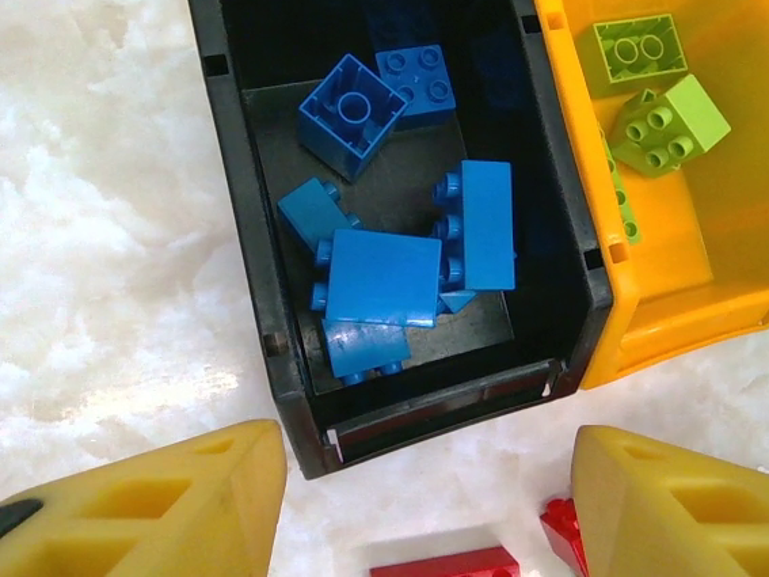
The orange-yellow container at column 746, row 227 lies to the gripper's right.
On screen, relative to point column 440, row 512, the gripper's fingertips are higher.
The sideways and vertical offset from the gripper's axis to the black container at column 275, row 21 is 57 mm left and 64 mm up.
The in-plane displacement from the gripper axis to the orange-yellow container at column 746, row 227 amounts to 158 mm right and 31 mm down.
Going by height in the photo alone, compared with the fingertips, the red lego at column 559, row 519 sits lower.
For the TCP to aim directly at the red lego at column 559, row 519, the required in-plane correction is 59 mm right and 141 mm down.
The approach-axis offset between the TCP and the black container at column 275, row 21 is 144 mm.
